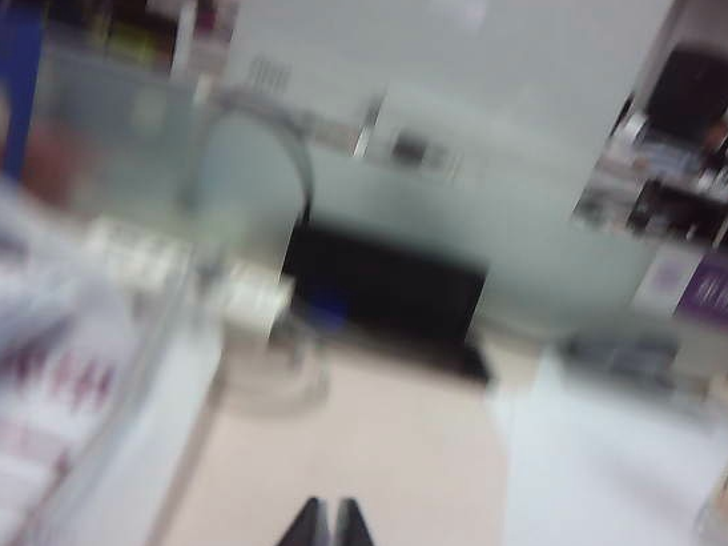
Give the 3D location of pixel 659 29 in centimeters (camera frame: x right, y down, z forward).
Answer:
(37.5, -30.8, 75.1)

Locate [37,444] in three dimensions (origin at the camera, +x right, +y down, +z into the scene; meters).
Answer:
(-0.178, 0.093, 0.341)

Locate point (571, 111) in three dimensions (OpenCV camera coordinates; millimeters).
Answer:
(278, -216, 796)

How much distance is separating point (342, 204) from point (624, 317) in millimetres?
385

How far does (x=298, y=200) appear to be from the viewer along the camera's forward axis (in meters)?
0.684

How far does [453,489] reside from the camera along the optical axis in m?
0.458

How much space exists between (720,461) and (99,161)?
2.381 ft

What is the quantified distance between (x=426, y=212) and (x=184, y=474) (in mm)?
404

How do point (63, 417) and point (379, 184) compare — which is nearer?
point (63, 417)

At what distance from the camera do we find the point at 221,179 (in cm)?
67.4

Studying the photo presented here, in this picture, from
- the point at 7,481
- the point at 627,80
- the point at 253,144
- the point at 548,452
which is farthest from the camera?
the point at 627,80

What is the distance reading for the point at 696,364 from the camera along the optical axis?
781 millimetres

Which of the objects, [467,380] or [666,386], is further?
[666,386]

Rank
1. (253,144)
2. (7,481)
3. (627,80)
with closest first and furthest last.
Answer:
(7,481)
(253,144)
(627,80)

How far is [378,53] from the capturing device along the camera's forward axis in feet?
2.672

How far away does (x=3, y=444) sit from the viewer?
1.096 ft

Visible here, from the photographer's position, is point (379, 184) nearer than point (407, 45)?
Yes

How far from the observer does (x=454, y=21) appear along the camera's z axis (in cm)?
78.4

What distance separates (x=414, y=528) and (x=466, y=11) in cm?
63.7

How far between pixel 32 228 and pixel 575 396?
0.551m

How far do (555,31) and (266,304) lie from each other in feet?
1.726

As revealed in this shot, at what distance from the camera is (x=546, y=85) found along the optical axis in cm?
79.0

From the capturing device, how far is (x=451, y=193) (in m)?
0.685
